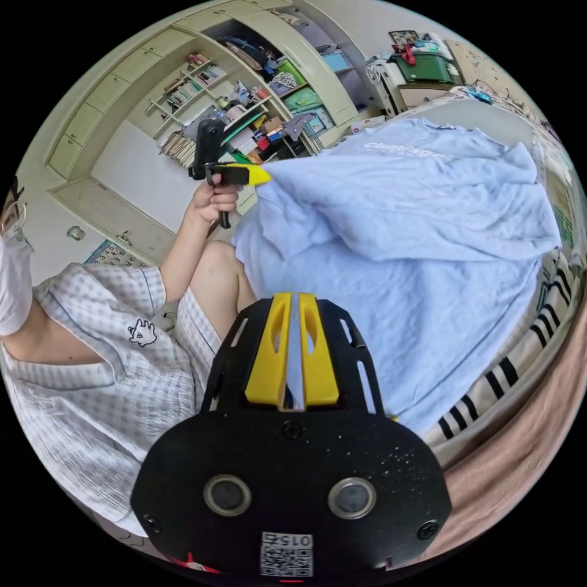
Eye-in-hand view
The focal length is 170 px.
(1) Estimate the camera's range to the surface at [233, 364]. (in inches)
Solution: 2.8
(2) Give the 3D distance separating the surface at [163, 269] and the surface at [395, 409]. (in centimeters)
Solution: 49.7
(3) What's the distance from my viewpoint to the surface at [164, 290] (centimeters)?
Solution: 35.1
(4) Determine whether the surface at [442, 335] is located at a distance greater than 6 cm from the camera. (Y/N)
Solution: Y
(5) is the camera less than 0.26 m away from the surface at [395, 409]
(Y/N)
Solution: Y
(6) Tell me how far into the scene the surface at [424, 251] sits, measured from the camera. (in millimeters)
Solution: 161
